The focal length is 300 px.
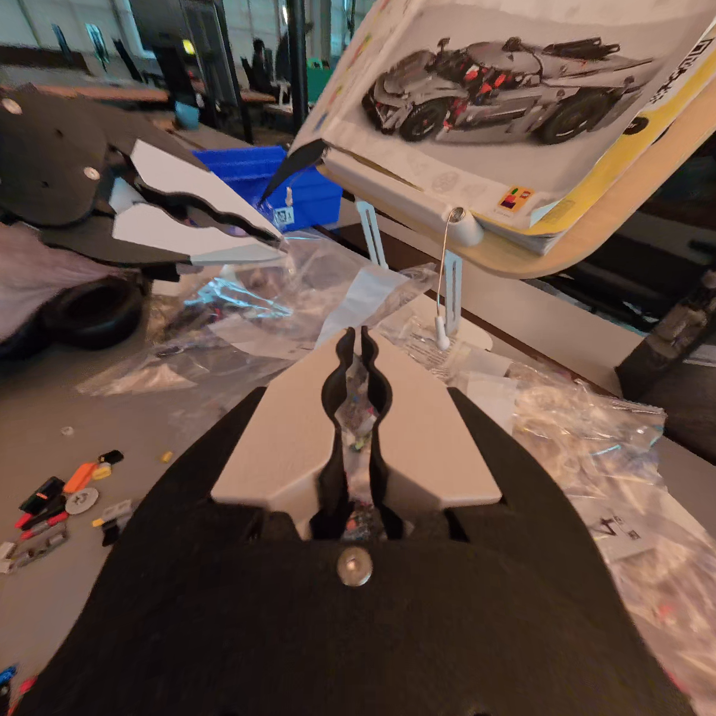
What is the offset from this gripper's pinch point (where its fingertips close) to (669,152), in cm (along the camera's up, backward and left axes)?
(9.9, -1.4, -17.2)

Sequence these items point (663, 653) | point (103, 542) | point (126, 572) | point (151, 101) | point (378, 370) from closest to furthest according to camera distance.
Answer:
point (126, 572)
point (378, 370)
point (663, 653)
point (103, 542)
point (151, 101)

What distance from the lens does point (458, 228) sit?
0.687 ft

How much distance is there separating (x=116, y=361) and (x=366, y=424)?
0.281 metres

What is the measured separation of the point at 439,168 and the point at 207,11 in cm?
166.5

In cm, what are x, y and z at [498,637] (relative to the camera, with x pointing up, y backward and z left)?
(-3.9, -4.2, -2.0)

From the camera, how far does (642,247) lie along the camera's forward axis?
92.4 cm

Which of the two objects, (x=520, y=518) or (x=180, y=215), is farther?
(x=180, y=215)

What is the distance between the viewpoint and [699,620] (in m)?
0.170

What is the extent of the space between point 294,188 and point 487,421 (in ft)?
1.912

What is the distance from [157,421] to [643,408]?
39.9cm

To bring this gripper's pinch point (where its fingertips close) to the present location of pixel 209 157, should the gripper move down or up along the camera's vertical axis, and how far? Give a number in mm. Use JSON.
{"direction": "up", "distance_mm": 390}

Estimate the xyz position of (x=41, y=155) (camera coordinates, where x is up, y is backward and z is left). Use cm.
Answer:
(10.9, -16.2, 17.1)

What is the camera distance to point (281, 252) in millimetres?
221

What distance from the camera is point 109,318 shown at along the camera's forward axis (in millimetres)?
316

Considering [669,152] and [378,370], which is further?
[669,152]

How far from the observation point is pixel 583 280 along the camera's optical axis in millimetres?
1072

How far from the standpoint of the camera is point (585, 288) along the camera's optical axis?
3.675ft

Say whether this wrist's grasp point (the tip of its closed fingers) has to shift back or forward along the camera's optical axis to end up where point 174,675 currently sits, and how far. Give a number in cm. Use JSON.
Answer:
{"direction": "back", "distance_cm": 11.4}

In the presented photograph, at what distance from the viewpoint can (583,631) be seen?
0.043 m

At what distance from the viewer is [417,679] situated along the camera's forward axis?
0.039 metres

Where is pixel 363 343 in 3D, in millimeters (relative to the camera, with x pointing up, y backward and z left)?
(6, -126, -2)

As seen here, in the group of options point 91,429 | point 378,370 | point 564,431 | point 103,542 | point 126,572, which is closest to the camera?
point 126,572

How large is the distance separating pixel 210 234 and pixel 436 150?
0.186 m

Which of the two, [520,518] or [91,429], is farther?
[91,429]

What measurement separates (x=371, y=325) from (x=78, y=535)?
24.9 cm

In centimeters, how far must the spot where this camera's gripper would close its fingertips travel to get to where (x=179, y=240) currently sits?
13.4
